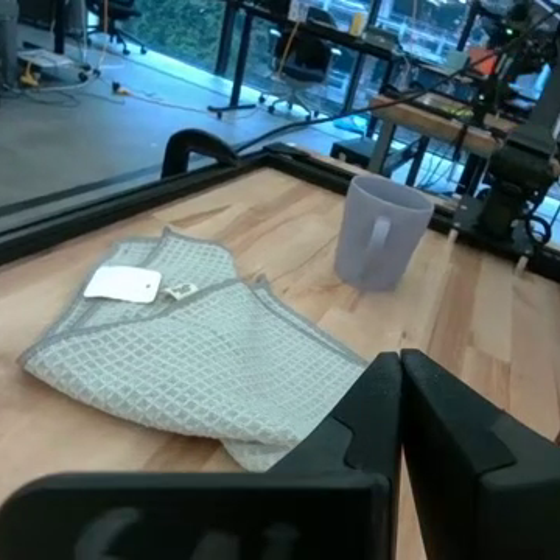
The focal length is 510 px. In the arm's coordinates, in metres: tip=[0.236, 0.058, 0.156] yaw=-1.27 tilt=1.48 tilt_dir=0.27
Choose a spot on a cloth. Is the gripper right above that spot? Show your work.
Cloth: pixel (209, 366)
Going straight down, the gripper lands: below the image
Offset right in the image ≈ -0.060 m
Offset up in the image ≈ 0.169 m
Image right, in the arm's axes = (cos(yaw), sin(yaw)) = (cos(-1.27), sin(-1.27)) = (0.296, -0.955)
Image up, in the arm's axes = (-sin(yaw), cos(yaw)) = (0.955, 0.296)
Move = offset right × image right + offset up × image up = -0.060 × (0.296, -0.955) + 0.169 × (0.955, 0.296) = (0.144, 0.107) m
Target = tip + move = (0.236, 0.058) + (0.144, 0.107) = (0.380, 0.165) m
Distance to move = √(0.144² + 0.107²) = 0.179 m
Lined up (within 0.02 m)? 0.179 ≥ 0.02, so no
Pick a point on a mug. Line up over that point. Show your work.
Mug: pixel (388, 210)
Going straight down, the gripper lands: below the image
Offset right in the image ≈ 0.045 m
Offset up in the image ≈ 0.368 m
Image right, in the arm's axes = (cos(yaw), sin(yaw)) = (cos(-1.27), sin(-1.27)) = (0.296, -0.955)
Image up, in the arm's axes = (-sin(yaw), cos(yaw)) = (0.955, 0.296)
Move = offset right × image right + offset up × image up = 0.045 × (0.296, -0.955) + 0.368 × (0.955, 0.296) = (0.365, 0.066) m
Target = tip + move = (0.236, 0.058) + (0.365, 0.066) = (0.601, 0.124) m
Distance to move = √(0.365² + 0.066²) = 0.371 m
Lined up before moving (within 0.02 m)? 0.371 ≥ 0.02, so no
